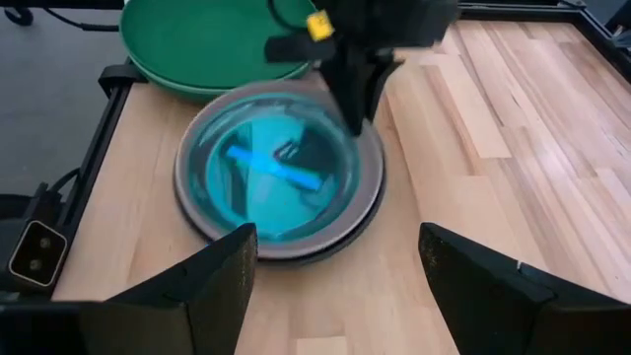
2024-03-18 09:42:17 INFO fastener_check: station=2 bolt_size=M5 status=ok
please estimate depth for the cyan plate at (271, 177)
Answer in cm. Use a full sentence.
From the viewpoint of this photo, the cyan plate at (271, 177) is 29.6 cm away.
Could you work out the distance between the cyan plate at (271, 177) and the point at (495, 113) (cm)? Use a full sentence.
Between the cyan plate at (271, 177) and the point at (495, 113), the distance is 32.1 cm.
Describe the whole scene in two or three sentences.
A light wooden tabletop holds a round grey-rimmed dish with a teal interior and a bright blue strip inside, with a green round container behind it. A black mechanical device with a yellow patch hangs over the dish. Two dark gripper fingers reach in from the bottom edge of the picture.
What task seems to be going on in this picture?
A robot seems to be reaching for or placing something in a round dish.
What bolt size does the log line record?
M5
which one is more distant the point at (495, 113) or the point at (546, 278)
Use a full sentence.
Comparing the point at (495, 113) with the point at (546, 278), the object at greater depth is the point at (495, 113).
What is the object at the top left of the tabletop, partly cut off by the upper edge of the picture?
It is a green, round, shallow container.
